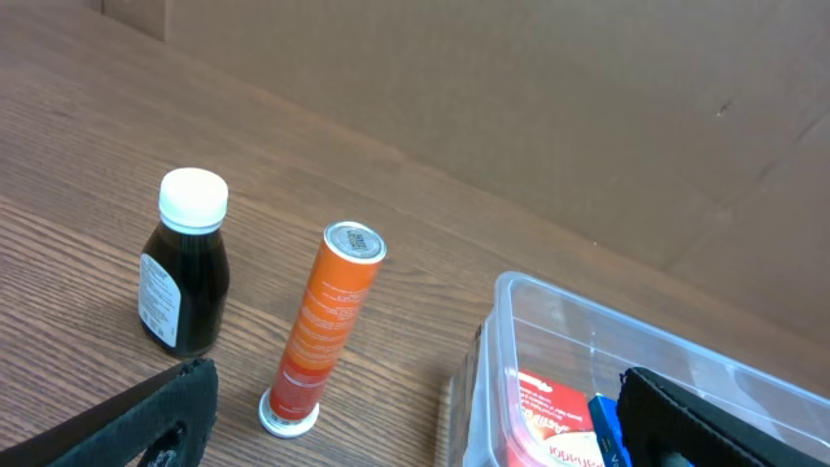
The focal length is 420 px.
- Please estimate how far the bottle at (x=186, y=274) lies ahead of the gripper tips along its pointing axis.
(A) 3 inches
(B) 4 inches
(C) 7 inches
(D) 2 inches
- B
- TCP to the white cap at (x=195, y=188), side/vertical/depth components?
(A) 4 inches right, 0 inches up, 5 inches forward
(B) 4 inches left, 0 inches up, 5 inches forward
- B
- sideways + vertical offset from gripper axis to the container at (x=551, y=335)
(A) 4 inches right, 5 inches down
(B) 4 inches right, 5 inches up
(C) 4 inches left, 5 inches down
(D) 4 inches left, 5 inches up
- A
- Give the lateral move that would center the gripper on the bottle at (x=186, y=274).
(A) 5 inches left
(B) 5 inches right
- A
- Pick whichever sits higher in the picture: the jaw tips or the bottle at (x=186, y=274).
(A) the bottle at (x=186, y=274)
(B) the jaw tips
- A
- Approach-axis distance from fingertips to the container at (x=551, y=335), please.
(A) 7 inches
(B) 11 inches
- A
